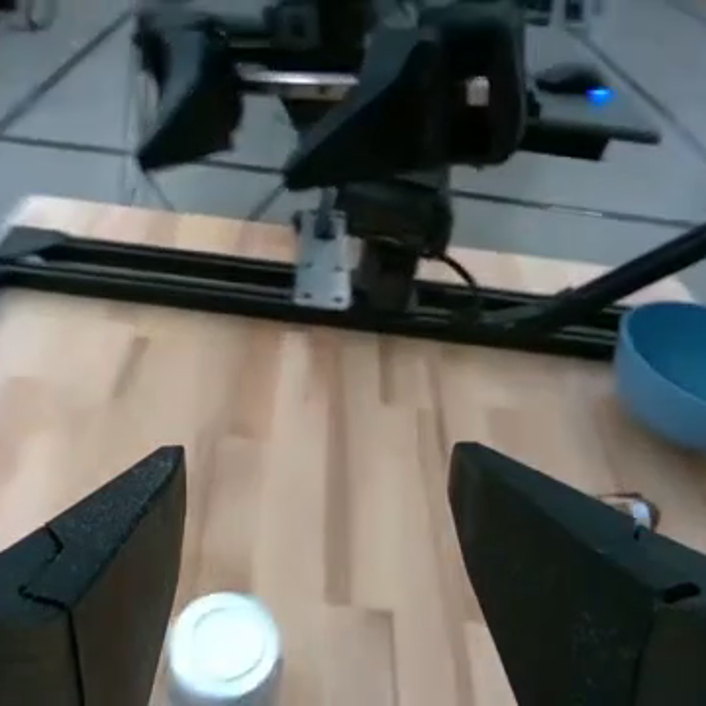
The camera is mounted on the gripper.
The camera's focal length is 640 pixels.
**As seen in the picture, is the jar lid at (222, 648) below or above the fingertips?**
below

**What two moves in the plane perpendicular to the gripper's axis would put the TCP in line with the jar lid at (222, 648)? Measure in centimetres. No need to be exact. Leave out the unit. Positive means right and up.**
-3, -14

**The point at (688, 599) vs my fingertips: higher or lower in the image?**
lower

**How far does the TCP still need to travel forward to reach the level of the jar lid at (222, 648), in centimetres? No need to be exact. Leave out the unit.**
10

